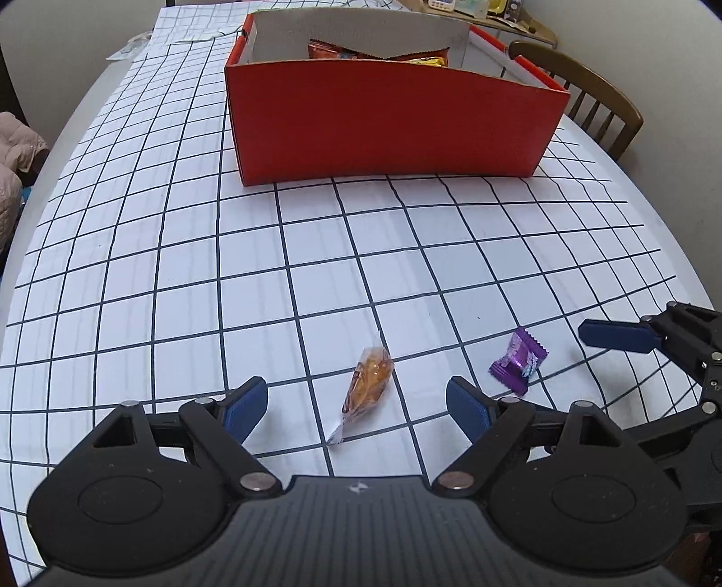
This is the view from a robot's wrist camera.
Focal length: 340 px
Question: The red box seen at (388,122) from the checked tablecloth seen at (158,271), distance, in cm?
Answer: approximately 20.0cm

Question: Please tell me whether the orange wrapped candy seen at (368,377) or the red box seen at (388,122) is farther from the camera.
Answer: the red box

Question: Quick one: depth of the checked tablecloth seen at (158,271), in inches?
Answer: approximately 8.3in

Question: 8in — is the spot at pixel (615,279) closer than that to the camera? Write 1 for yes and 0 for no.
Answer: 0

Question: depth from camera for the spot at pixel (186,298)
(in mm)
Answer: approximately 202mm

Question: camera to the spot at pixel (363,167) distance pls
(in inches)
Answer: approximately 10.5in

